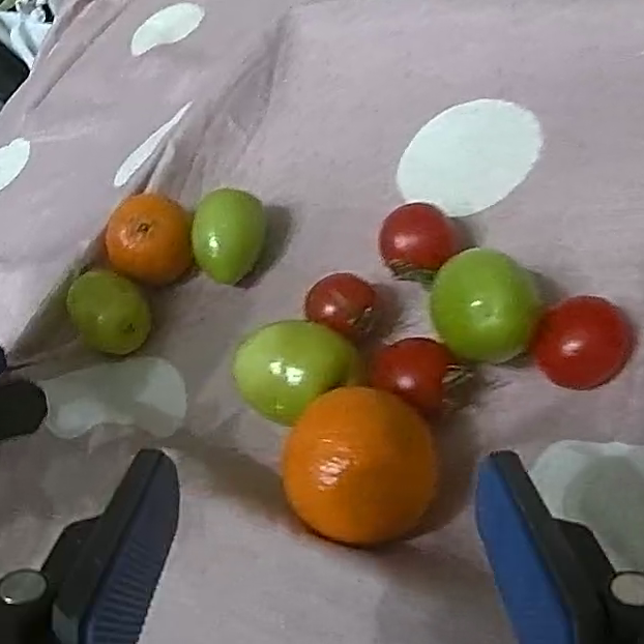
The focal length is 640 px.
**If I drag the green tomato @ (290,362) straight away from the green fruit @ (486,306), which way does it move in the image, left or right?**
left

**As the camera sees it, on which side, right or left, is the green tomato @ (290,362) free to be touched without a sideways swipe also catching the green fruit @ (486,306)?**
left

